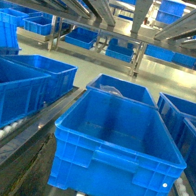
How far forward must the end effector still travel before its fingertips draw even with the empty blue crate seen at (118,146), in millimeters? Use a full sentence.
For the fingertips to be even with the empty blue crate seen at (118,146), the arm must advance 206 mm.
